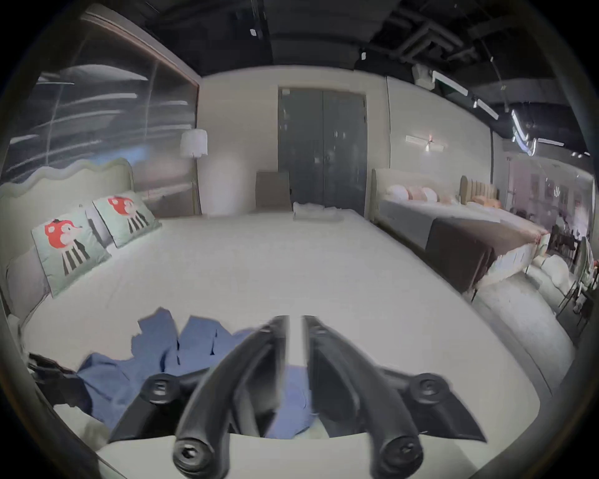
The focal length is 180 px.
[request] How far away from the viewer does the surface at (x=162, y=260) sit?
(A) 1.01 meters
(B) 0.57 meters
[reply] (B)
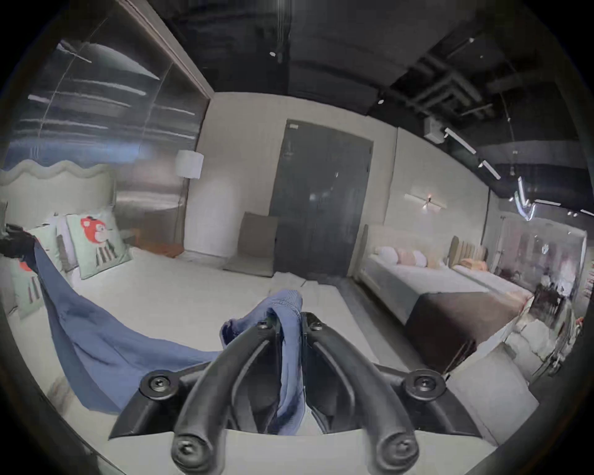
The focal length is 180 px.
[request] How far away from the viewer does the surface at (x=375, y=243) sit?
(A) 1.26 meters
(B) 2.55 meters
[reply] (B)
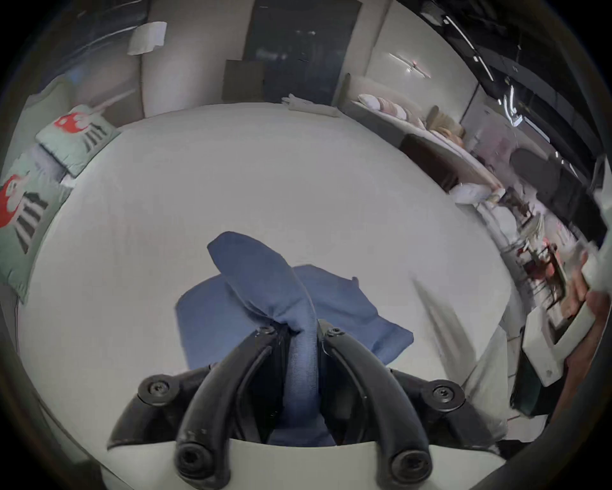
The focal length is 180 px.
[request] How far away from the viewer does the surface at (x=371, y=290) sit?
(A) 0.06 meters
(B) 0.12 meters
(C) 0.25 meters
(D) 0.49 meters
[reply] (C)
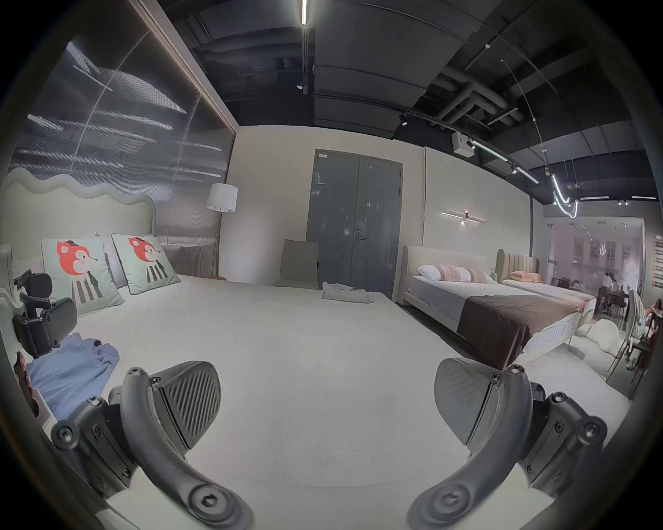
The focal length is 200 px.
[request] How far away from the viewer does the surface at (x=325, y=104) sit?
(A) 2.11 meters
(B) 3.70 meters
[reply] (A)
